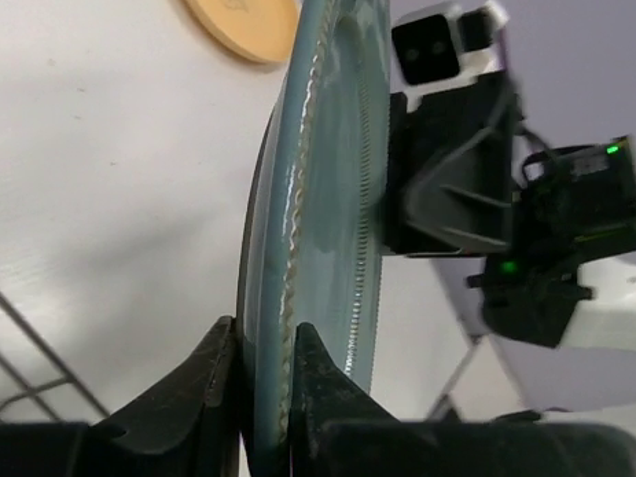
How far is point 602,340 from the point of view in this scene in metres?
0.400

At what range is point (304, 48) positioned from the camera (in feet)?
0.377

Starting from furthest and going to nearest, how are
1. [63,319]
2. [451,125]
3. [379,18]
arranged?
[63,319] → [451,125] → [379,18]

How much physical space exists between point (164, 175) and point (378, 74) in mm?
309

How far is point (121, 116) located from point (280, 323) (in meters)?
0.424

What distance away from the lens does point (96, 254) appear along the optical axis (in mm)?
406

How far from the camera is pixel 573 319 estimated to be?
1.286 feet

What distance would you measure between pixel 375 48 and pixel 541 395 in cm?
79.3

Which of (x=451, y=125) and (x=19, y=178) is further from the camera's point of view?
(x=19, y=178)

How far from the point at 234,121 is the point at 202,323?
0.775 ft

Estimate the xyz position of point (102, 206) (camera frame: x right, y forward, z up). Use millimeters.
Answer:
(-173, 424, 25)

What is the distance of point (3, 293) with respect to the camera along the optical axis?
343 millimetres

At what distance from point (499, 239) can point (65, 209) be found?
1.013ft

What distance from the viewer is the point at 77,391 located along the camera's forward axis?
1.173 feet

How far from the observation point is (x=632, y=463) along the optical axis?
33mm

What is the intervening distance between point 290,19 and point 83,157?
1.302 feet

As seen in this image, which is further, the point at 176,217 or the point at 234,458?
the point at 176,217

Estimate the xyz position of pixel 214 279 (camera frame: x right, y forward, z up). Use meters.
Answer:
(-0.094, 0.486, -0.038)

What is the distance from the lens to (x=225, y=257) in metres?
0.506

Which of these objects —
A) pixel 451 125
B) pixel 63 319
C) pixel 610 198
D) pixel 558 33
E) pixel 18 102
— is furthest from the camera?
pixel 558 33

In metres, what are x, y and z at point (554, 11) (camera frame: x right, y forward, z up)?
(0.294, 0.698, 0.282)

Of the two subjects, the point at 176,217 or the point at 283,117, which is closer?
the point at 283,117

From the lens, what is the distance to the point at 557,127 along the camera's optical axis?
73.3 cm
